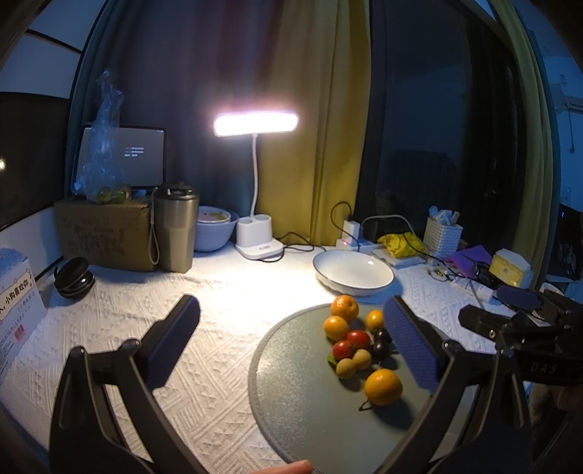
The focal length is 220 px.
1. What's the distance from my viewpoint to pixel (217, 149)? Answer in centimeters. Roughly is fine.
52 centimeters.
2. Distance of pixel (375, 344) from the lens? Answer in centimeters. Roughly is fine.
25 centimeters.
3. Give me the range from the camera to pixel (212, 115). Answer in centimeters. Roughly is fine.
48 centimeters.
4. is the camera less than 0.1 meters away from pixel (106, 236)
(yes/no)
No.
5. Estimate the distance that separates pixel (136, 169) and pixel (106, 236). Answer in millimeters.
185 millimeters.
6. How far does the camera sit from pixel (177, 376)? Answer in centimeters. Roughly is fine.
19 centimeters.
